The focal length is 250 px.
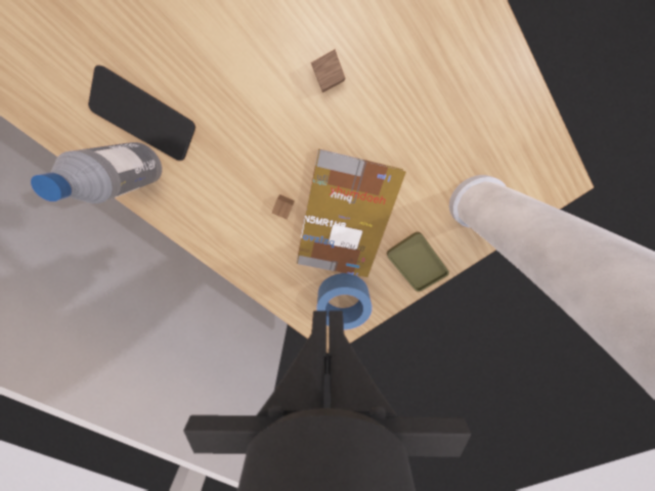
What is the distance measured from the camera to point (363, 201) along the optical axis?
42.2cm

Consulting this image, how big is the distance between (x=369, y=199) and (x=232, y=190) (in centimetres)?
23.8

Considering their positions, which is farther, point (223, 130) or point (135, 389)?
point (135, 389)

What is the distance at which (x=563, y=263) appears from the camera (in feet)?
0.74

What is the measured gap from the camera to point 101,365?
475 millimetres

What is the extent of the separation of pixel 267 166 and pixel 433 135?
10.64 inches

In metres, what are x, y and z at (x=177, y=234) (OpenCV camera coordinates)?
(-0.285, -0.020, 0.476)

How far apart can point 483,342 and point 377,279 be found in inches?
74.35

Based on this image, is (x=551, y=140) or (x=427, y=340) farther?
(x=427, y=340)

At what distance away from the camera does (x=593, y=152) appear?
4.184ft

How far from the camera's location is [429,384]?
215.3 cm

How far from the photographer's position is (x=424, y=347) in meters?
1.94

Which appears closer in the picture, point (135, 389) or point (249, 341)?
point (135, 389)

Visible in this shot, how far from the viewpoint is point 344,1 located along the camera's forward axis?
0.32m

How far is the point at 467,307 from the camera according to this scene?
5.753 feet

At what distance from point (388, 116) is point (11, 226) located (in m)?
0.76

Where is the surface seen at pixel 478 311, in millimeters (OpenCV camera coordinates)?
(1068, 467, 1770)
